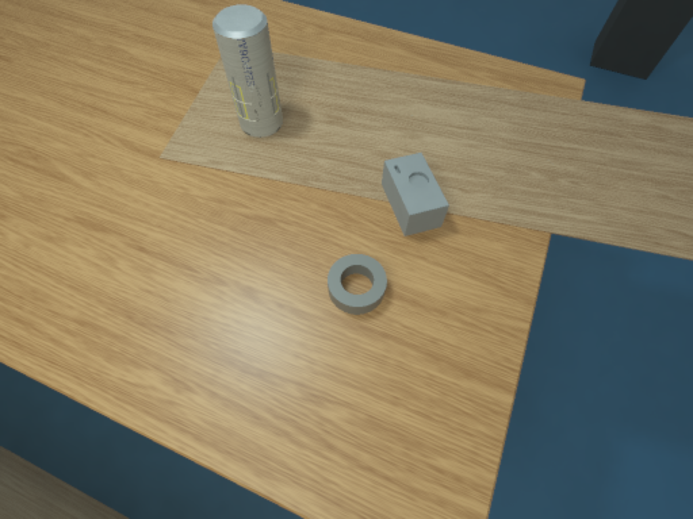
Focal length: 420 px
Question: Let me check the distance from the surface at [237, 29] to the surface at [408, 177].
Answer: Around 217 mm

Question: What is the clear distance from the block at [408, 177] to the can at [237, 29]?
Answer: Around 147 mm

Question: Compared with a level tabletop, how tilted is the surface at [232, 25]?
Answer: Around 1 degree

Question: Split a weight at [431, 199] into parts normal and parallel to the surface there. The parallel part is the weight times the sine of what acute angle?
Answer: Around 0 degrees

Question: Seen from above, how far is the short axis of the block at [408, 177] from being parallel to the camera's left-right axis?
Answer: Around 18 degrees

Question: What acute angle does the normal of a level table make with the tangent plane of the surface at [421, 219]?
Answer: Around 1 degree

